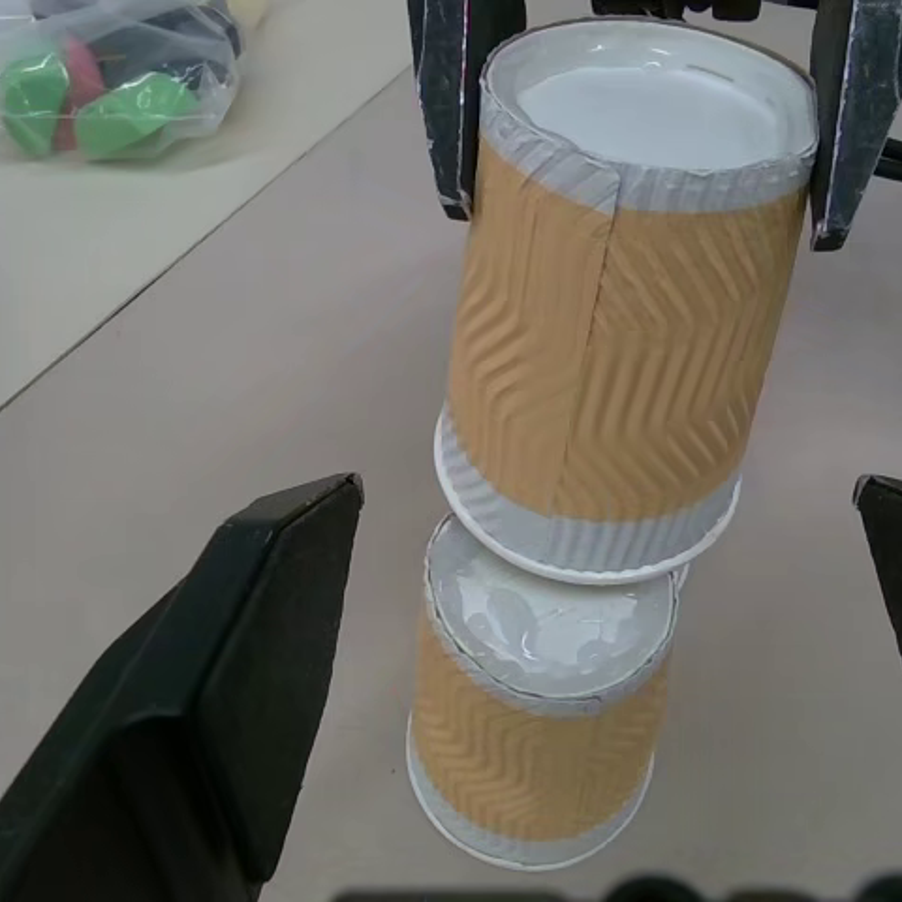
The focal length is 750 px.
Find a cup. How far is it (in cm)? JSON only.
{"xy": [649, 145], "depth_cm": 9.2}
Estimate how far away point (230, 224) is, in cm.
37.0
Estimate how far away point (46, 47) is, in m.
0.393
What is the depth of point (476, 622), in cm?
13.9
